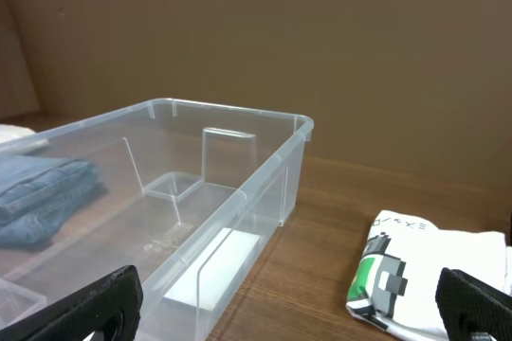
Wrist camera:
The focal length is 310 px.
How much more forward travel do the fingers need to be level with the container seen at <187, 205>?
323 mm
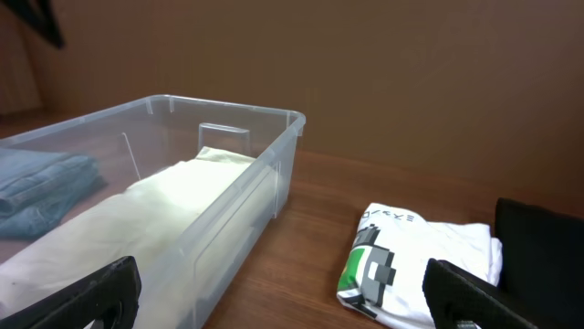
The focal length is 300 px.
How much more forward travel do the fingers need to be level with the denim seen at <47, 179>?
240 mm
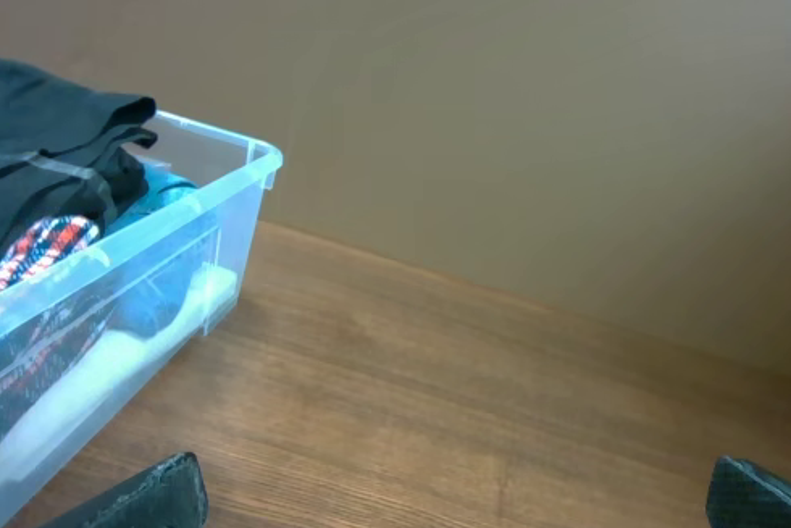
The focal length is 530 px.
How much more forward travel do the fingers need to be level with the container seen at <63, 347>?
135 mm
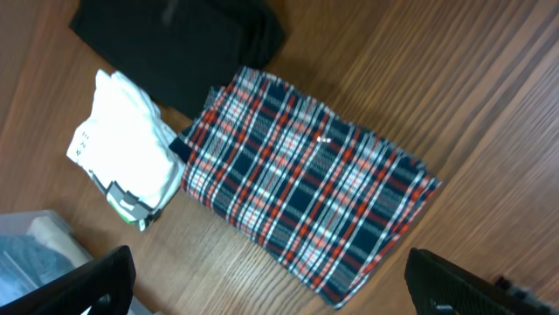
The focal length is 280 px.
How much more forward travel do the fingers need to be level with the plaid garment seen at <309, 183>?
174 mm
